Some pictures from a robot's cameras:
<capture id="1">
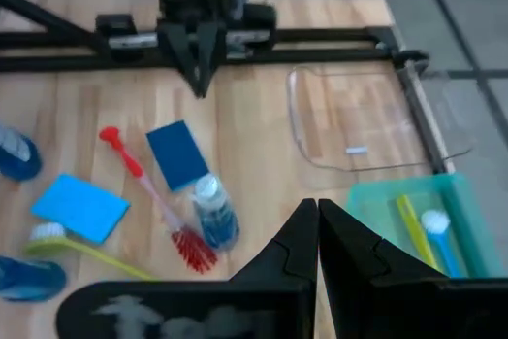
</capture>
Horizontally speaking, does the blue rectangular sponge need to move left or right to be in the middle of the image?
right

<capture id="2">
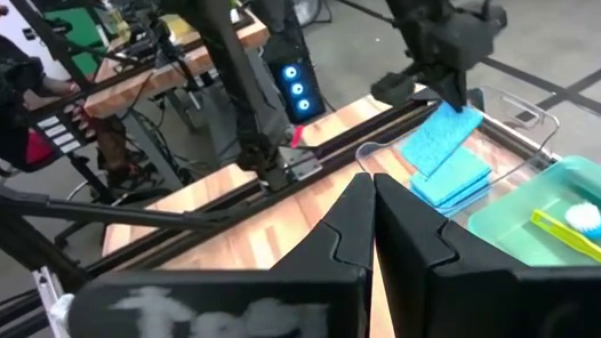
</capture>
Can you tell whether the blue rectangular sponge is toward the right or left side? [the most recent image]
right

